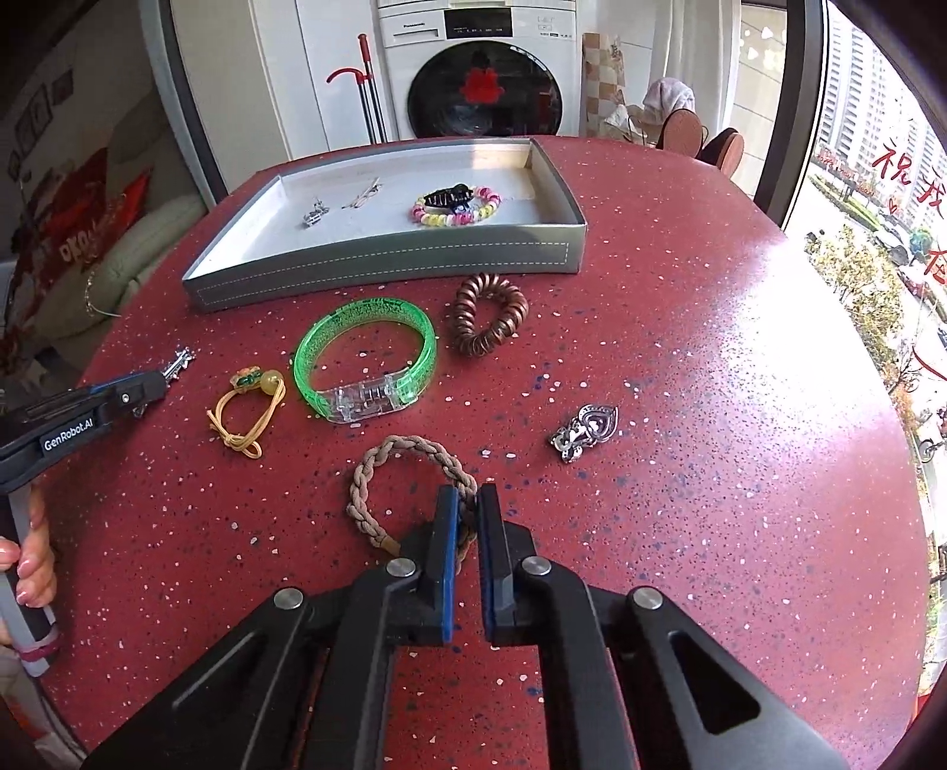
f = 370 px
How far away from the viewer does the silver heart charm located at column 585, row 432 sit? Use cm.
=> The camera is 15 cm from the silver heart charm located at column 585, row 432.
